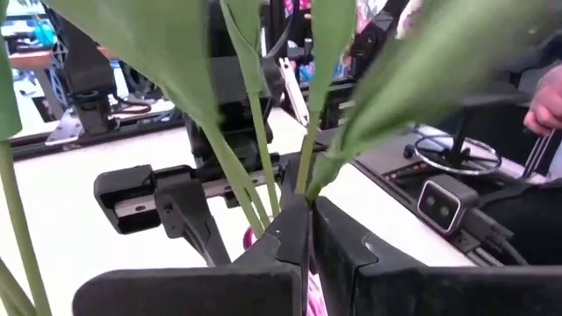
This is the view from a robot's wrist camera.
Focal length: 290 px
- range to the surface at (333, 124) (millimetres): 707
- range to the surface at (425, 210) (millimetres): 312
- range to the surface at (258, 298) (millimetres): 35
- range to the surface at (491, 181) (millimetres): 1580
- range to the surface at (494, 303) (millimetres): 36
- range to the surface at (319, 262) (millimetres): 90
